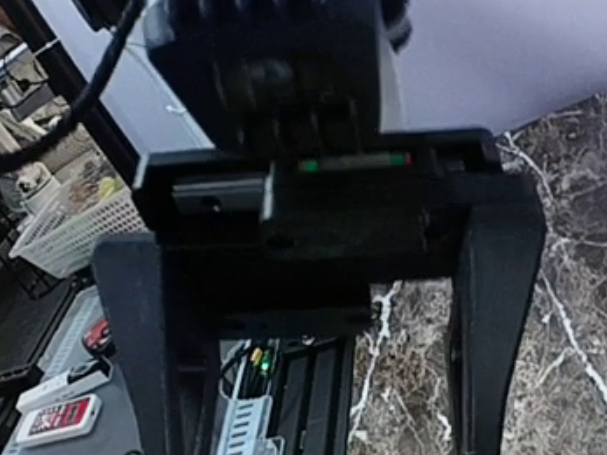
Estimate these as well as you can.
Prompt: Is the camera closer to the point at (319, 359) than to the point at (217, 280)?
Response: no

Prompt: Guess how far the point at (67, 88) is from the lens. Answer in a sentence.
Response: Its depth is about 75.3cm.

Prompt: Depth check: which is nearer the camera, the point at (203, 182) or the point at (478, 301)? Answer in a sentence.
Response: I'd say the point at (478, 301).

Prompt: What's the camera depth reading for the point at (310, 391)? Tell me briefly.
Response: Roughly 52.5cm from the viewpoint.

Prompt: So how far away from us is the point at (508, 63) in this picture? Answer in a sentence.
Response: Its depth is about 67.1cm.

